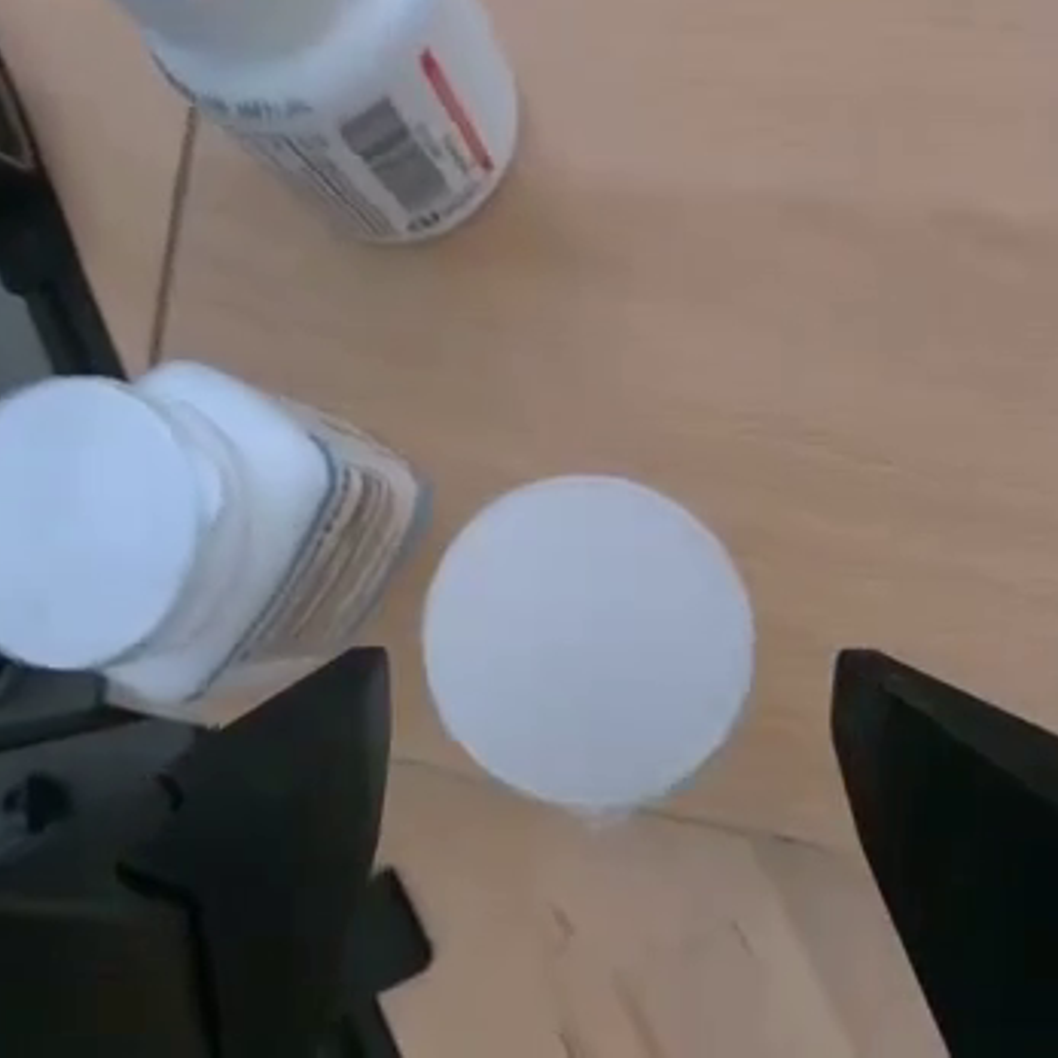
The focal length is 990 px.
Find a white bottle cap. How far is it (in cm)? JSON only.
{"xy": [586, 638], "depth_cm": 12.9}
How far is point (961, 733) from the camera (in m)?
0.082
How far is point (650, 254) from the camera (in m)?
0.200
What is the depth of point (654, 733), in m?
0.126
